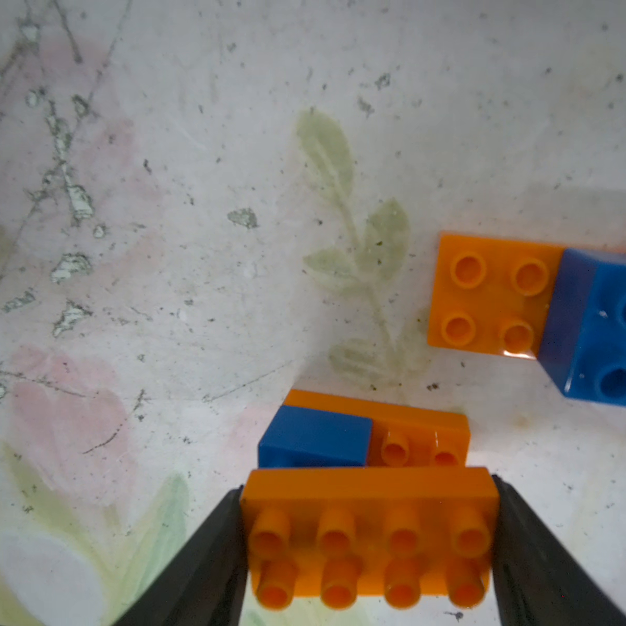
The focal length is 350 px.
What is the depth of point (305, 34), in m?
0.10
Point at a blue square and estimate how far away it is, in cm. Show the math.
Position in the image: (313, 440)
Endpoints: (263, 436), (370, 436)
Size in the image = 370 − 263 = 107 px
Physical size ≈ 3.3 cm
Depth = focal length × physical size / size in the image = 350 × 3.3 / 107 = 10.8 cm
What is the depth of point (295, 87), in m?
0.10
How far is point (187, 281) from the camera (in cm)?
12.1
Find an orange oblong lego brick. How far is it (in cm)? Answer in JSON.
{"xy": [366, 541], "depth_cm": 8.5}
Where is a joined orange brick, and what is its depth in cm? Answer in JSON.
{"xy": [493, 293], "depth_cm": 9.8}
